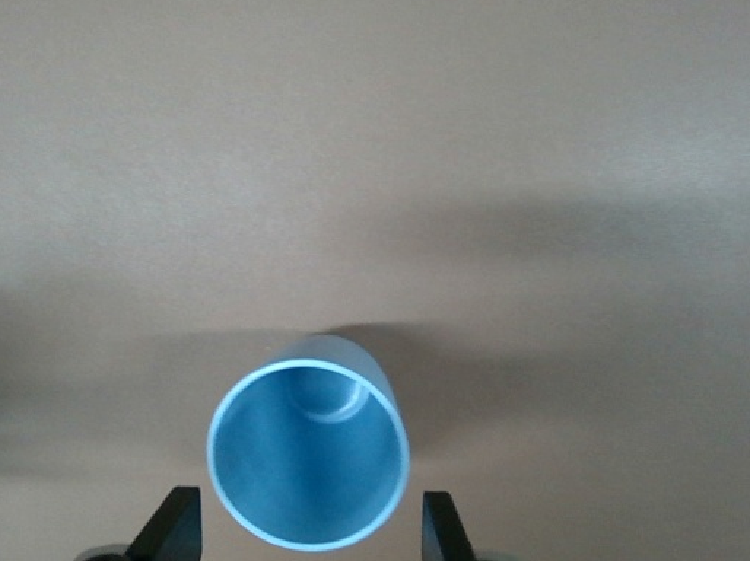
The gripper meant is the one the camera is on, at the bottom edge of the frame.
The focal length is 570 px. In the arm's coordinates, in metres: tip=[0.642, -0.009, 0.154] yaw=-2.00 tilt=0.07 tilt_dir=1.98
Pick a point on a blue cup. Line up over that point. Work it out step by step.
Blue cup: at (307, 433)
Going straight down, the gripper lands at: (341, 392)
Gap right in the picture ≈ -0.019 m
Gap up in the picture ≈ -0.019 m
Picture right, in the arm's axes = (cos(yaw), sin(yaw)) = (cos(-2.00), sin(-2.00)) = (-0.416, -0.909)
Picture up, in the arm's axes = (-sin(yaw), cos(yaw)) = (0.909, -0.416)
Move = gap right × picture right + gap up × picture up = -0.019 × (-0.416, -0.909) + (-0.019) × (0.909, -0.416) = (-0.009, 0.025) m
Target = tip + move = (0.642, -0.009) + (-0.009, 0.025) = (0.633, 0.016) m
Distance to move = √((-0.009)² + 0.025²) = 0.027 m
Lined up before the move (within 0.02 m)? 0.027 ≥ 0.02, so no
